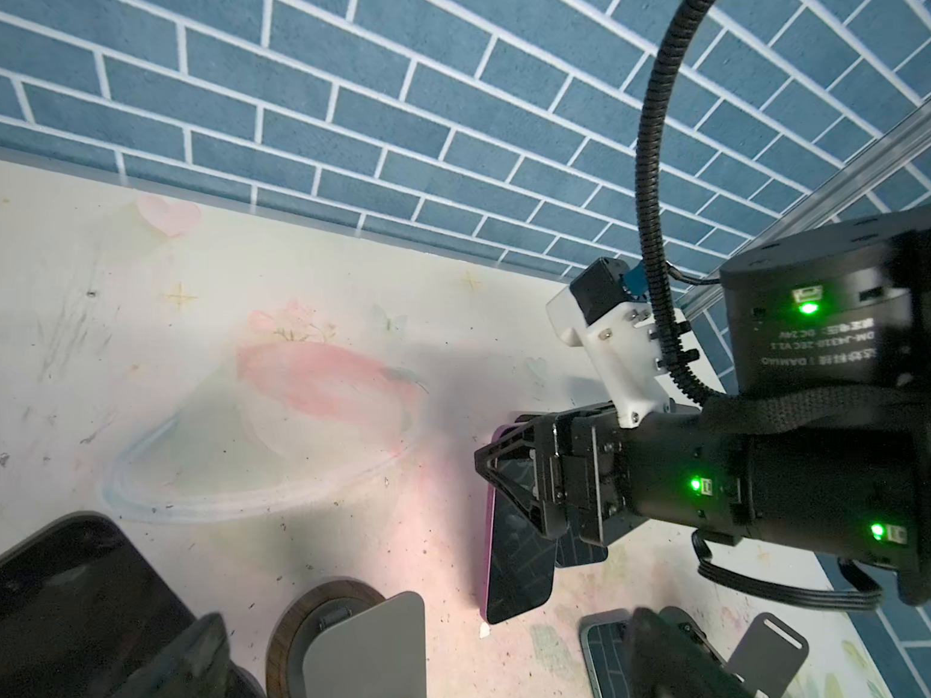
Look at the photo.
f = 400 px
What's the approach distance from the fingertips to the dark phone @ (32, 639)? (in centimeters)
2.2
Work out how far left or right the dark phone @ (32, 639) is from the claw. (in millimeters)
left by 123
